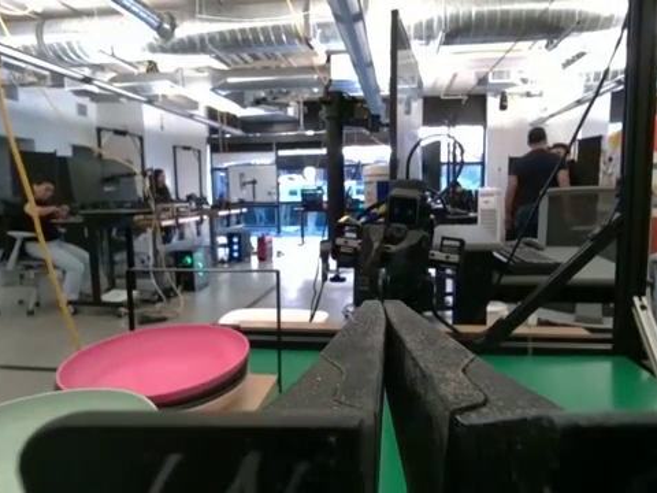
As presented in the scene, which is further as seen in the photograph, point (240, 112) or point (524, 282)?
point (240, 112)

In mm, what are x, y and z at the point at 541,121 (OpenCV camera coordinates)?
(2527, -1487, 5160)

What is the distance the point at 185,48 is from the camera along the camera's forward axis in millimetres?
4313

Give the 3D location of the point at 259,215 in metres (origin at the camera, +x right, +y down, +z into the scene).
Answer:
(-0.836, -0.374, 5.439)

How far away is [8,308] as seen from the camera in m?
4.331

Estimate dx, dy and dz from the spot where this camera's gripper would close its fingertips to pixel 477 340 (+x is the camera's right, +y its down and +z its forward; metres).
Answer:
(0.244, 0.143, 0.649)

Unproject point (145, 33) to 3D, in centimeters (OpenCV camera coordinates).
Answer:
(-175.1, -204.3, 430.5)

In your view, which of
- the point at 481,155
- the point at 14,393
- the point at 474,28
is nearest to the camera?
the point at 14,393

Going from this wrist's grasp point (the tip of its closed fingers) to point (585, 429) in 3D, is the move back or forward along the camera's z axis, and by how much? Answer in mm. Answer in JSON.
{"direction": "back", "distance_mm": 75}

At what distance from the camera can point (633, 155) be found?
67.9 centimetres

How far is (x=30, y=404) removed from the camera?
0.381 meters

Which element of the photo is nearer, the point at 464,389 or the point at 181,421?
the point at 181,421

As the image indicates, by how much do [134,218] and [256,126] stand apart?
6.971 ft

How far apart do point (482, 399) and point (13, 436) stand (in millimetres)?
433

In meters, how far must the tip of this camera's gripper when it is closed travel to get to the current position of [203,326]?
0.491

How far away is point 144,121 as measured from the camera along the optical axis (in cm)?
547.2

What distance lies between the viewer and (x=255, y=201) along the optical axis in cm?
543.5

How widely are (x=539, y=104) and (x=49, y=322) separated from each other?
5595 mm

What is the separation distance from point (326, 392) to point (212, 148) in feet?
19.466

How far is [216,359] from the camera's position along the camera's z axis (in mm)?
525

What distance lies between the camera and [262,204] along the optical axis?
213.00 inches

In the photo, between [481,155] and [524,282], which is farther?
[481,155]

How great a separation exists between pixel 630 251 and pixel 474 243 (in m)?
0.420

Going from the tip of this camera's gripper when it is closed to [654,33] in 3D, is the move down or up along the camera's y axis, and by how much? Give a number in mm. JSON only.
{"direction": "up", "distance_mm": 346}

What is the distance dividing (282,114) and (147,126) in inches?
65.10

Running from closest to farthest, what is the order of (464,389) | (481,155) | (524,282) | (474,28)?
(464,389) < (524,282) < (474,28) < (481,155)

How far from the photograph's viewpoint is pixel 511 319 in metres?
0.761
